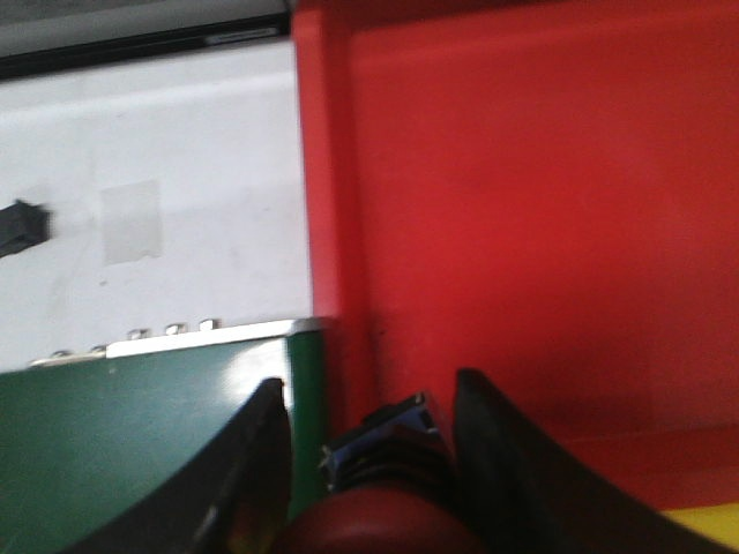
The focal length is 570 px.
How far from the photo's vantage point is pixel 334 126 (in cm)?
26.4

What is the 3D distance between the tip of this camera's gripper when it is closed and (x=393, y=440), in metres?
0.005

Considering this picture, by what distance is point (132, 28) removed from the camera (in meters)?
0.30

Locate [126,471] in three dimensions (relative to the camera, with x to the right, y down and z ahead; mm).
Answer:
(-85, 74, 203)

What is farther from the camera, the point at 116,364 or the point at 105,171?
the point at 105,171

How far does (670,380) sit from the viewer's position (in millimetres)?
253

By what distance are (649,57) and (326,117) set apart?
0.16m

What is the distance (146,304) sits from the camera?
28.5 cm

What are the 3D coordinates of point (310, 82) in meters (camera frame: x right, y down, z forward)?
(-0.026, -0.084, 0.265)

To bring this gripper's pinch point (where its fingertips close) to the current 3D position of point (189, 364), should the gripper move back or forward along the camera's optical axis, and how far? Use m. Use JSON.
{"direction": "forward", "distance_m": 0.091}

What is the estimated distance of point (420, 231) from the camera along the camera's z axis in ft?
0.91

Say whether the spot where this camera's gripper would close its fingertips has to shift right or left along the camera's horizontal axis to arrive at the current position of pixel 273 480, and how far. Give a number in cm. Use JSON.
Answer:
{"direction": "left", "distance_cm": 1.8}

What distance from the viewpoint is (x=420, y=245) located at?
27.7 centimetres

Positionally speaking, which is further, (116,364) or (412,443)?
(116,364)

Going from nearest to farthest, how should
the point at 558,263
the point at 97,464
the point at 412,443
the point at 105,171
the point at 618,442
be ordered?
the point at 412,443 → the point at 97,464 → the point at 618,442 → the point at 558,263 → the point at 105,171

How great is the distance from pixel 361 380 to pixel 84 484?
0.11 m

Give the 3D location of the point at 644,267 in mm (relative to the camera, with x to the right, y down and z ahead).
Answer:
(129, 2, 265)

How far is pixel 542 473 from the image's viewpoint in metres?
0.08

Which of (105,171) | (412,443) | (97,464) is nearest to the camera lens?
(412,443)

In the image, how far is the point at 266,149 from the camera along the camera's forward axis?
294 mm

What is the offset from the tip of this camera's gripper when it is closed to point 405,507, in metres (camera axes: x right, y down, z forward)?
(0.003, 0.003, -0.035)

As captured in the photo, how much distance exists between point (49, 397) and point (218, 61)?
18.7cm

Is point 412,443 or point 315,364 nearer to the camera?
point 412,443

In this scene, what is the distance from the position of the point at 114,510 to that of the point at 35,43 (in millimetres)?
246

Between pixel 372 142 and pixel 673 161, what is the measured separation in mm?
144

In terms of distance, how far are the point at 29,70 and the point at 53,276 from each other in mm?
117

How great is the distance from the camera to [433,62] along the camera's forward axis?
0.957 feet
